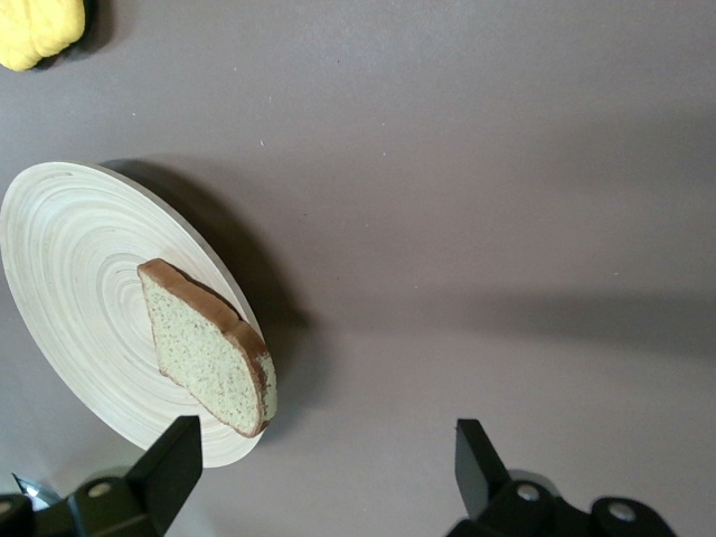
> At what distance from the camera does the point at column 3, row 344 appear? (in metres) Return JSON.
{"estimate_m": 0.580}
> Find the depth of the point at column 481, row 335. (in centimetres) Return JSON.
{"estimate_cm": 27.8}
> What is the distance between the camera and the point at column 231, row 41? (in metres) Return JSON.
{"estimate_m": 0.267}
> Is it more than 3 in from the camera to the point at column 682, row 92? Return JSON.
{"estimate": true}
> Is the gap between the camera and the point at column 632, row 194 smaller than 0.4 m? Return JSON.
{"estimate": true}
